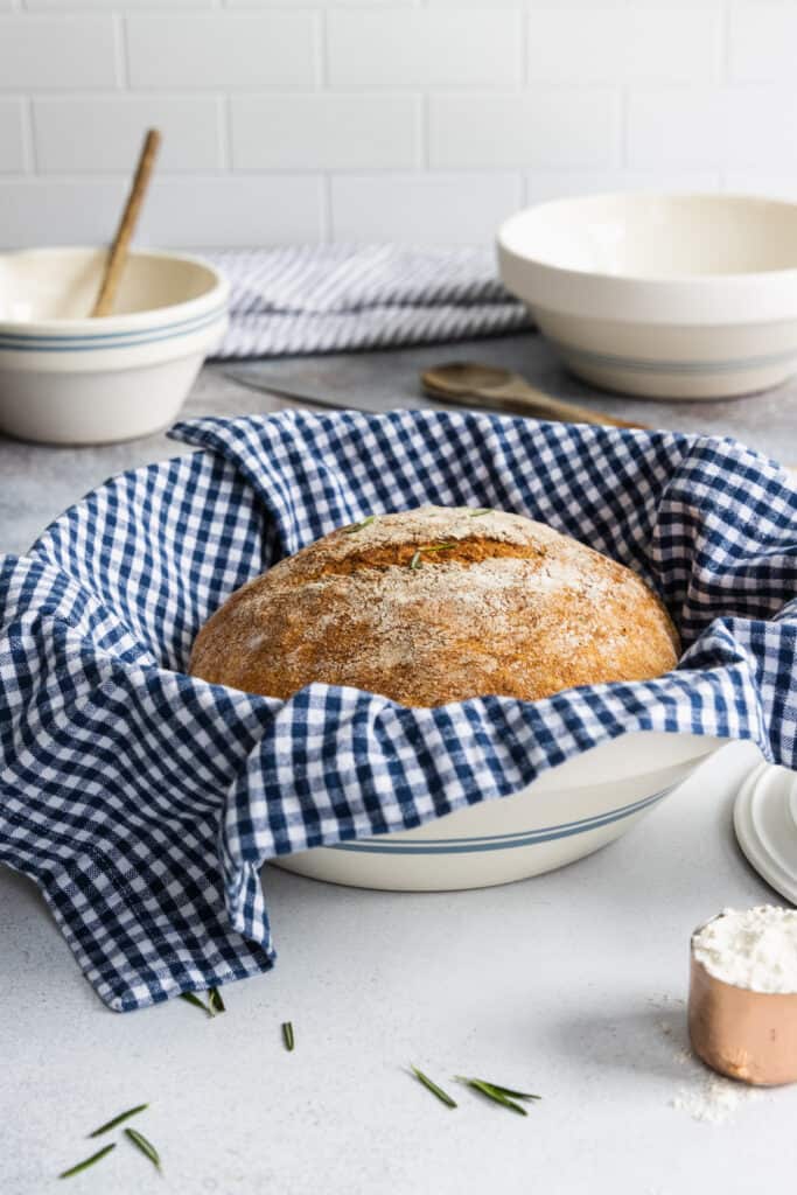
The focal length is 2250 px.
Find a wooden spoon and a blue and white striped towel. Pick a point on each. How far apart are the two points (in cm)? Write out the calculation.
Wooden spoon: pixel (507, 395), depth ≈ 142.3 cm
Blue and white striped towel: pixel (359, 298), depth ≈ 165.2 cm
Offset in the image plane ≈ 13.3 cm
Depth offset = 165.2 - 142.3 = 22.9 cm
Straight-line distance = √(offset in the image plane² + depth offset²) = √(13.3² + 22.9²) = 26.5 cm
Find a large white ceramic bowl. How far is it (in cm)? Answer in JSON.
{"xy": [518, 822], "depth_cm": 81.6}
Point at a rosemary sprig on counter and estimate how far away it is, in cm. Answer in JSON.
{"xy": [498, 1094], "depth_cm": 76.7}
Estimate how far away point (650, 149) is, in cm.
185.4
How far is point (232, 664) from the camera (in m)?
0.887
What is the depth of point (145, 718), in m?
0.807
